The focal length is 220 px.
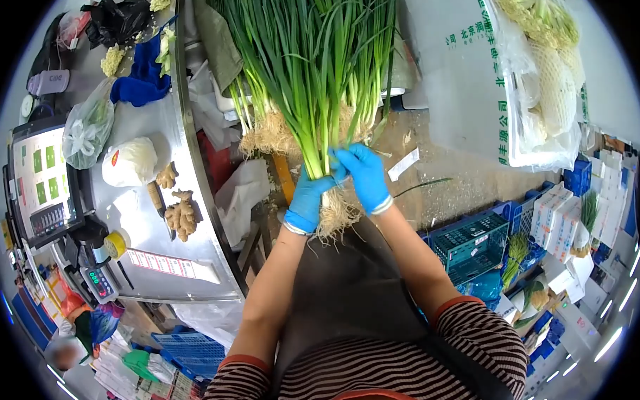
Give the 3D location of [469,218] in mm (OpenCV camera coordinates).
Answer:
(1150, 145, 1375)

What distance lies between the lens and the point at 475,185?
1414 millimetres

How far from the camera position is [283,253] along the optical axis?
1.254ft

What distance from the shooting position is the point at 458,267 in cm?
140.9

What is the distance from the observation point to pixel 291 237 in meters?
0.394

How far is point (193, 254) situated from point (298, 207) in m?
0.404

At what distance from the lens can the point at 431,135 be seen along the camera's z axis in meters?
0.645

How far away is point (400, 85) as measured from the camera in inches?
22.30

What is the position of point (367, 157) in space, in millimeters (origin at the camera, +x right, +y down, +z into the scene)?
(83, -74, 371)

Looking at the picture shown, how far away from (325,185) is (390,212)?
0.131 m

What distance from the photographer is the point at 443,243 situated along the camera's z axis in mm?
1243

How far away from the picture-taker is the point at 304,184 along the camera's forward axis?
40.6 centimetres

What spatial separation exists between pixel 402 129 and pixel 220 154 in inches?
42.61

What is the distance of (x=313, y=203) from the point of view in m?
0.395

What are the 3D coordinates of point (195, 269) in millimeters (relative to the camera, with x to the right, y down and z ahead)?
(-383, 213, 564)

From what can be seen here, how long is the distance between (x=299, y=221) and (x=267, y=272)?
111mm
